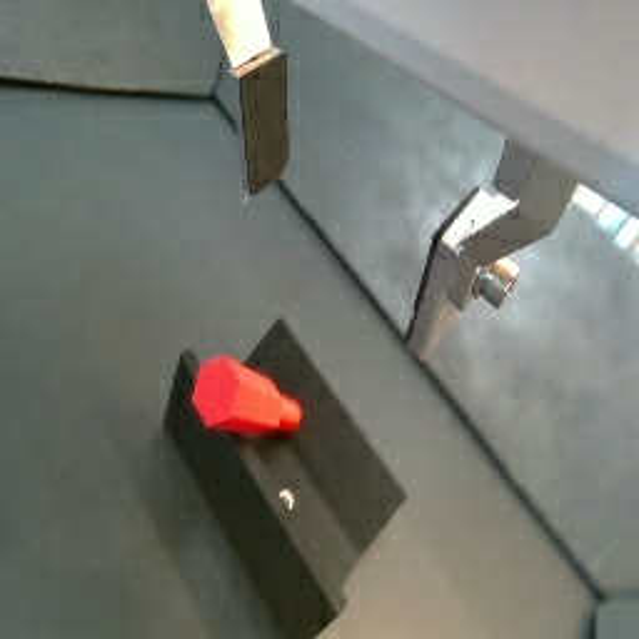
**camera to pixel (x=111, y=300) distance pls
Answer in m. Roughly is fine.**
0.26 metres, roughly.

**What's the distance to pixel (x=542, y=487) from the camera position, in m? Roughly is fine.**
Maybe 0.34 metres.

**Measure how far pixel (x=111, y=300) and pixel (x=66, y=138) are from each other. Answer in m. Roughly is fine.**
approx 0.14 metres

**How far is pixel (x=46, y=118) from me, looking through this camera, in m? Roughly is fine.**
It's roughly 0.33 metres from the lens.

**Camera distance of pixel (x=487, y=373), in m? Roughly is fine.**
It's 0.36 metres away.

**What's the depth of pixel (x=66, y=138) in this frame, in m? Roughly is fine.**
About 0.32 metres.

